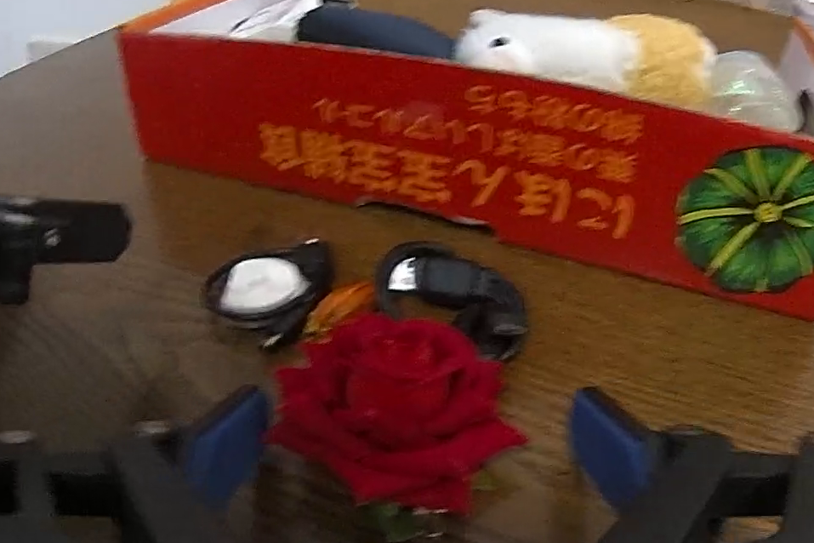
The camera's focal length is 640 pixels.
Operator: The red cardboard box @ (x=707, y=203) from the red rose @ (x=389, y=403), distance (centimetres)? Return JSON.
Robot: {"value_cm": 13.0}
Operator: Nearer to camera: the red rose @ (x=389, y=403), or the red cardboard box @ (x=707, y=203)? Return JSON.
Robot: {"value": "red rose"}
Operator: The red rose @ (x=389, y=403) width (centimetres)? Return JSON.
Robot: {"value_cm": 5.2}
